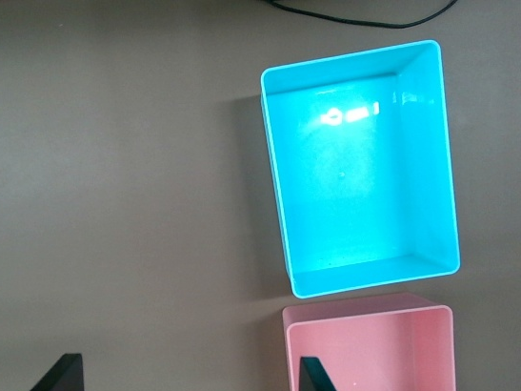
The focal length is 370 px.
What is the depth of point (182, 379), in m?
0.642
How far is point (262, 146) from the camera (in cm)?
59.3
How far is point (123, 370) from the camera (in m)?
0.641
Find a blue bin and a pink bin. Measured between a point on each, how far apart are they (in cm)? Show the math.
Blue bin: pixel (356, 121), depth ≈ 58.8 cm
Pink bin: pixel (384, 347), depth ≈ 63.0 cm
Difference across the image ≈ 38.1 cm
Depth difference = 63.0 - 58.8 = 4.2 cm
Distance = √(difference across the image² + depth difference²) = √(38.1² + 4.2²) = 38.3 cm
